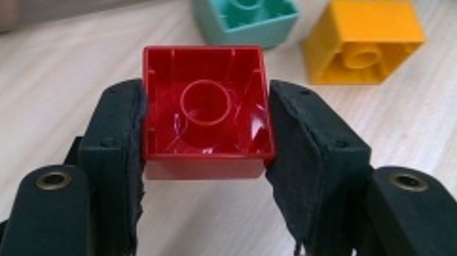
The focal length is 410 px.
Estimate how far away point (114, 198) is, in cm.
7.5
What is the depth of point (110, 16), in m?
0.179
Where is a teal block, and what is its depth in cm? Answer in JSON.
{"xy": [245, 2], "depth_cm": 16.9}
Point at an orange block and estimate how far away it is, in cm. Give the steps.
Position in the image: (365, 40)
Endpoints: (306, 40), (423, 40)
Apparent span = 423 − 306 = 117 px
True span ≈ 4.2 cm
Distance = focal length × true span ÷ apparent span = 410 × 4.2 ÷ 117 = 14.7 cm
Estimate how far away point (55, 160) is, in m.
0.148
